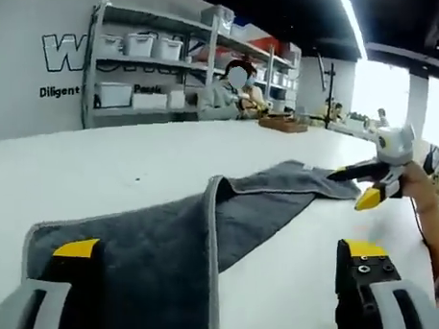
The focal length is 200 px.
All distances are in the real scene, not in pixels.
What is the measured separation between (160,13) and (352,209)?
242.7cm

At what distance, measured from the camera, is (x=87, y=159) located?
47.0 centimetres

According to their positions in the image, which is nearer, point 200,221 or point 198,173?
point 200,221

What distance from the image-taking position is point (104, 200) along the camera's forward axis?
31.2 cm

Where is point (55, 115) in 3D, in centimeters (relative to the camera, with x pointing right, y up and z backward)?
(-191.7, 54.0, -174.8)

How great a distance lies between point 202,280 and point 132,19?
2.658 m

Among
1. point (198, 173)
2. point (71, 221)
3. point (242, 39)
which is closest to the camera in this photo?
point (71, 221)

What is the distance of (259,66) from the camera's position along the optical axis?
3.560 meters

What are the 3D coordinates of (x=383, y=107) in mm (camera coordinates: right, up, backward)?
(4574, 1494, -4117)

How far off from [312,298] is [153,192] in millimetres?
317

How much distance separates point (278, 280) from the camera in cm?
20.6

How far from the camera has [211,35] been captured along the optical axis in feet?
7.558

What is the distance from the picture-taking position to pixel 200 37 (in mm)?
2790

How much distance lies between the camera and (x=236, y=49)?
3.267 metres

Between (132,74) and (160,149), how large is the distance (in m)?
2.255

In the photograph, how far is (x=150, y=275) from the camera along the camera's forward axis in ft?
0.601

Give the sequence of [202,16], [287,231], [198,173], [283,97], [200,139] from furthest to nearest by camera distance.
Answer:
[283,97], [202,16], [200,139], [198,173], [287,231]

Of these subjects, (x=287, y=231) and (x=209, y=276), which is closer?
(x=209, y=276)

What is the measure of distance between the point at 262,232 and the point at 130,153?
43.4 cm

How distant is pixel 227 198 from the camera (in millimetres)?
367

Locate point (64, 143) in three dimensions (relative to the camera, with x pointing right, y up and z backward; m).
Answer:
(-0.548, 0.067, -0.567)

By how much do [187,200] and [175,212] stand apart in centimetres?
4.4
